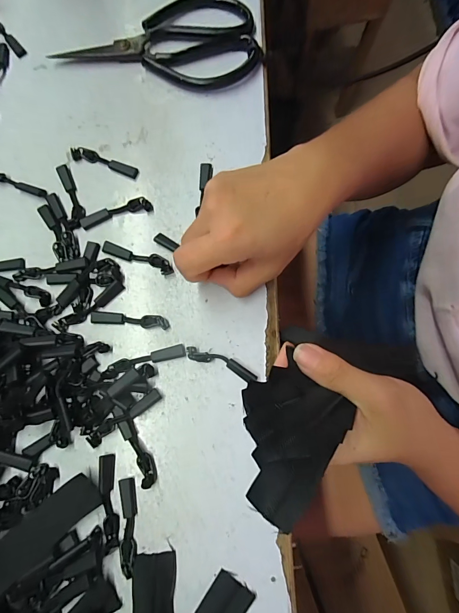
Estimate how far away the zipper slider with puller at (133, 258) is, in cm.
25.3
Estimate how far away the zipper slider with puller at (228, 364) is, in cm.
23.4
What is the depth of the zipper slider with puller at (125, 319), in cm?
24.3
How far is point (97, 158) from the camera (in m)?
0.267
